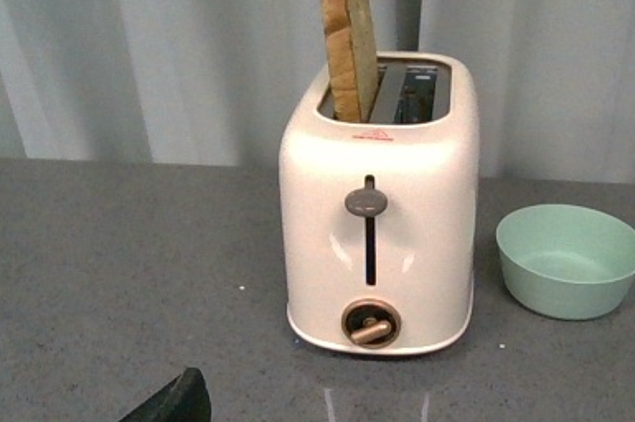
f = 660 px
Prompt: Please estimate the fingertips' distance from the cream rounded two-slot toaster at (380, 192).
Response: 28.1 cm

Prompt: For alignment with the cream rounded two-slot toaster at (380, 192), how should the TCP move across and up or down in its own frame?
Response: left: 2.4 cm, then down: 8.6 cm

